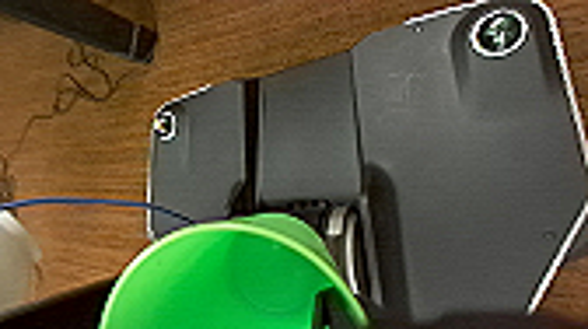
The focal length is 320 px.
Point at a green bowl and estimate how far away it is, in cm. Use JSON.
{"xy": [232, 281], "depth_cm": 17.4}
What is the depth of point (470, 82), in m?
0.377
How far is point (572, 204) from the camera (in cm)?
31.5
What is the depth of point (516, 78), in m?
0.355
